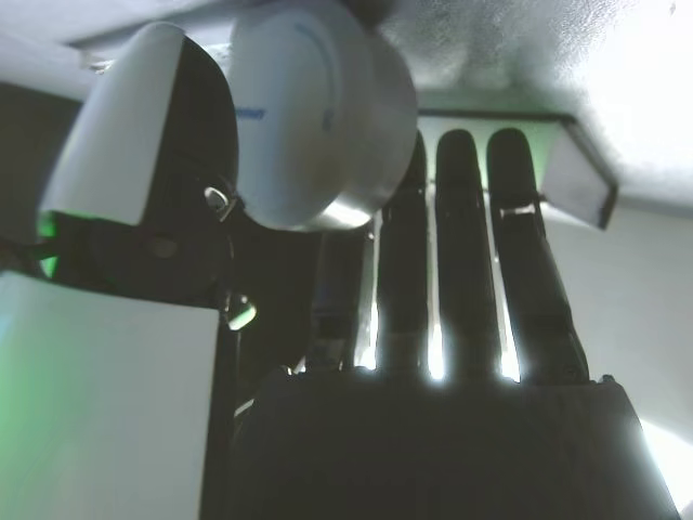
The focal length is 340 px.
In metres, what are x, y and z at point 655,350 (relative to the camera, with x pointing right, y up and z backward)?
(0.285, -0.087, -0.326)

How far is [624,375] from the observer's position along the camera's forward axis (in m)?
0.34

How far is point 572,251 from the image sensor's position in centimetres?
37.2

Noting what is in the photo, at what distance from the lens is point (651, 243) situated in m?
0.33

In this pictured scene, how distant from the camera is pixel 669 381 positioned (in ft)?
1.05

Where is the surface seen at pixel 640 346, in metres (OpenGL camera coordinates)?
(0.275, -0.084, -0.334)

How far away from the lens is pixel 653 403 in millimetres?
326

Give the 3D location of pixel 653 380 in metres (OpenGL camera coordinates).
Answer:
(0.284, -0.117, -0.327)

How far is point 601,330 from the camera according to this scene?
0.35m

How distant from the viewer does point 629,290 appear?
0.34 metres

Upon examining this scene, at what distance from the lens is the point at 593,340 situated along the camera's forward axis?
359mm

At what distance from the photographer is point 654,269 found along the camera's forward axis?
1.067 feet
